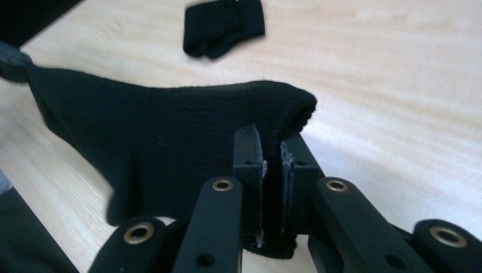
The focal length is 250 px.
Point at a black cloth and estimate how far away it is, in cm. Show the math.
Location: (223, 22)
Edge pixels: (184, 29), (264, 29)
Apparent size = 264 − 184 = 80 px
Actual size ≈ 9.4 cm
Depth = focal length × actual size ÷ apparent size = 250 × 9.4 ÷ 80 = 29.4 cm
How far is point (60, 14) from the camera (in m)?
0.515
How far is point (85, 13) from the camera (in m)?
0.460
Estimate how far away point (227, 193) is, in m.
0.066
